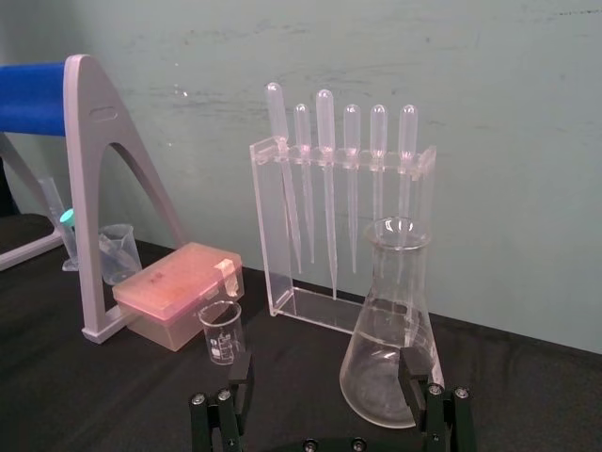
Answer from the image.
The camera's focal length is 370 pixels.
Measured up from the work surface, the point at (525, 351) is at 0.00 meters.
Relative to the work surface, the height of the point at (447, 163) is 0.09 meters.
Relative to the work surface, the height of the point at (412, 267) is 0.13 meters.
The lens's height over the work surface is 0.27 meters.
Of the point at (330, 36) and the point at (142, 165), the point at (142, 165) is lower.
